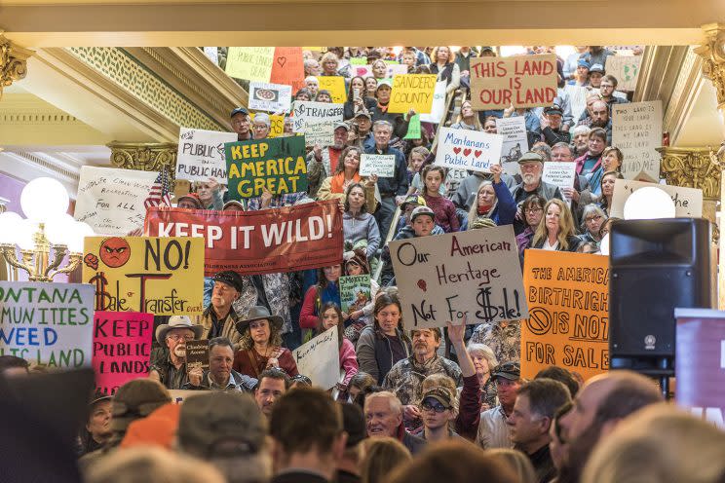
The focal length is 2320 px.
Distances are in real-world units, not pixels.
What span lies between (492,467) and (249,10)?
1386 centimetres

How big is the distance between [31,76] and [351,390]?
8.53 metres

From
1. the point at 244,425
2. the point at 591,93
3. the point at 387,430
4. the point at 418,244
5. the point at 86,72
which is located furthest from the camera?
the point at 591,93

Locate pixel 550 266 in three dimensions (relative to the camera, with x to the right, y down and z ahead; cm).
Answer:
(134, 18, 1650)

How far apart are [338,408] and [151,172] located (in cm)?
1952

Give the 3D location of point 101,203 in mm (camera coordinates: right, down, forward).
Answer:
(-2970, -439, 26406)

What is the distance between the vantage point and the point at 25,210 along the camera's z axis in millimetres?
18625

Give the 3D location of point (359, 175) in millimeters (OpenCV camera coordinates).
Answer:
(-40, -775, 27297)

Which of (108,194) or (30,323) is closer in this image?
(30,323)

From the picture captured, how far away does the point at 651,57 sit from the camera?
25562 millimetres

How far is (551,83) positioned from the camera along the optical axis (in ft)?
87.1

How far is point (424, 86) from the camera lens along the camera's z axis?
99.6 feet

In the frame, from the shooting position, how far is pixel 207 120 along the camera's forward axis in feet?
111

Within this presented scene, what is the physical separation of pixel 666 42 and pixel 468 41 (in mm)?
1575

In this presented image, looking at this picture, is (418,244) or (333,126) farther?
(333,126)

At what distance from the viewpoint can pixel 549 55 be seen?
26.5 m

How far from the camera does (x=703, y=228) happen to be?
34.6 ft

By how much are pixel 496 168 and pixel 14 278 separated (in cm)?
835

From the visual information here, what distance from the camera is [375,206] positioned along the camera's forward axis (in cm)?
2691

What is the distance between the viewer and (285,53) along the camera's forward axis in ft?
110

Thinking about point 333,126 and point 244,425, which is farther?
point 333,126

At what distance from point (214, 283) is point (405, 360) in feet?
13.2

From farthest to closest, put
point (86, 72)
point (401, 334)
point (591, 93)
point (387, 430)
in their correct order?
point (591, 93) > point (86, 72) > point (401, 334) > point (387, 430)
